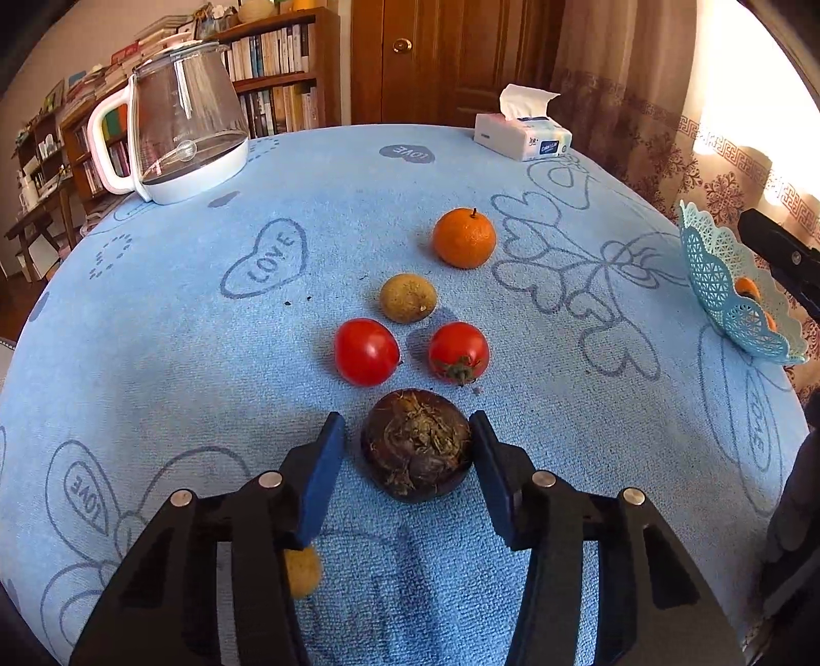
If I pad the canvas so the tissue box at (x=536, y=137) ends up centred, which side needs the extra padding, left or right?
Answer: right
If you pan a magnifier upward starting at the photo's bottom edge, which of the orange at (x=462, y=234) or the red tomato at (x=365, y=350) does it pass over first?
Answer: the red tomato
